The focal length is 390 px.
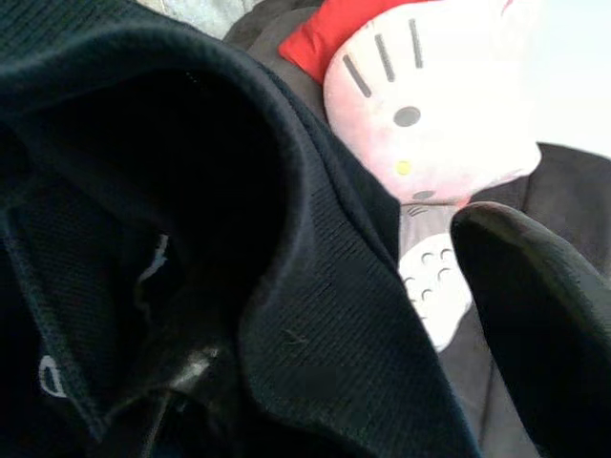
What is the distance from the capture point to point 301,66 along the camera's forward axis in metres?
0.628

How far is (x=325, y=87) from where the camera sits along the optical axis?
598 mm

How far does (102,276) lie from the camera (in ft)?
0.256

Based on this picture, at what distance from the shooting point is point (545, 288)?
2.54 inches

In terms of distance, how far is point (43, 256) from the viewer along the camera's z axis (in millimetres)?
74

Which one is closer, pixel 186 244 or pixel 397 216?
pixel 186 244

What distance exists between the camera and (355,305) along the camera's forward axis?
65 mm

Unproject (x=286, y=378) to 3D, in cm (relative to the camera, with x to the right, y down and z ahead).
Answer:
(-0.3, 2.3, 5.7)

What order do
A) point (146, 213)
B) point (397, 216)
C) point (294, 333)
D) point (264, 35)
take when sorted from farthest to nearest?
point (264, 35) > point (397, 216) > point (146, 213) > point (294, 333)

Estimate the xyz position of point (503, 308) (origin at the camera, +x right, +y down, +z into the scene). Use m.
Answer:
(0.040, 0.017, 0.079)

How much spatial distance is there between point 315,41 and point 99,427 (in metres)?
0.637

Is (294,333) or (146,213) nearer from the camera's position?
(294,333)

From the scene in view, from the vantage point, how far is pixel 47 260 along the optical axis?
74 millimetres

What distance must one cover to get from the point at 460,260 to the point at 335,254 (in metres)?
0.042

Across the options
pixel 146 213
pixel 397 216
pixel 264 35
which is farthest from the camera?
pixel 264 35

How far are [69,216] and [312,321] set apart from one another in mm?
56

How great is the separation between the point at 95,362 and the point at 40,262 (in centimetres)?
2.4

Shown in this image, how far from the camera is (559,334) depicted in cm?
6.2

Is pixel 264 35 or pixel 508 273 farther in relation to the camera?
pixel 264 35

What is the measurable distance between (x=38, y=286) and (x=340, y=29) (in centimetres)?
60.6

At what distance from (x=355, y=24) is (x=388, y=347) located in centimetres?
59.9

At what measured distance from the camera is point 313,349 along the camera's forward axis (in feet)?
0.198

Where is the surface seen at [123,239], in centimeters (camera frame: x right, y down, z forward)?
(-4.1, 0.3, 8.7)
